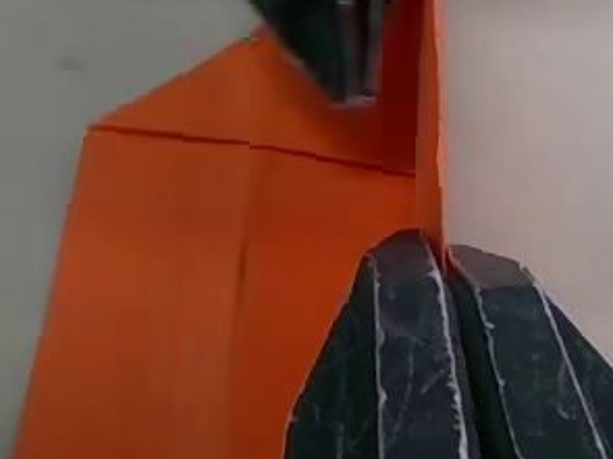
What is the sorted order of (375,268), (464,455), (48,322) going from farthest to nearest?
(48,322) > (375,268) > (464,455)

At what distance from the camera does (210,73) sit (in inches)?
6.55

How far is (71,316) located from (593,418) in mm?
96

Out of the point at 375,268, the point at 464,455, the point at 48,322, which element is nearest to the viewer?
the point at 464,455

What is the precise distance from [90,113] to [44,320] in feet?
0.137

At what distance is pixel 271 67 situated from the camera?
168mm

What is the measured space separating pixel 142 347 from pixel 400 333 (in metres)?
0.074

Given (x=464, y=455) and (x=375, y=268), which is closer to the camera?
(x=464, y=455)

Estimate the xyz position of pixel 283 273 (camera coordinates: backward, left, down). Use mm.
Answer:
(-144, 4, 7)

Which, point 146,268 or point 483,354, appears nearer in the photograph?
point 483,354

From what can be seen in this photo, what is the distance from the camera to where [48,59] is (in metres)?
0.161

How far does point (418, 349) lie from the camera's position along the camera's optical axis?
0.069m

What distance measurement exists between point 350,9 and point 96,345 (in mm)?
71

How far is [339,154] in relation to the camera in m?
0.153

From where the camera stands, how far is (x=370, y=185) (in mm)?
152

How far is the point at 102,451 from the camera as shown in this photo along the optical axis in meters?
0.130

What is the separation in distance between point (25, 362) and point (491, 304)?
0.284 ft

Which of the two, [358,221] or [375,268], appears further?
[358,221]

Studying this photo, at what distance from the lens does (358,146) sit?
6.11 inches

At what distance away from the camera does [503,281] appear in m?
0.079

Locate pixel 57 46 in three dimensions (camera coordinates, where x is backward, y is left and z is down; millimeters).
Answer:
(-163, 49, -36)

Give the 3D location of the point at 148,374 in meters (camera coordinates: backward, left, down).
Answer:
(-0.135, 0.025, 0.023)
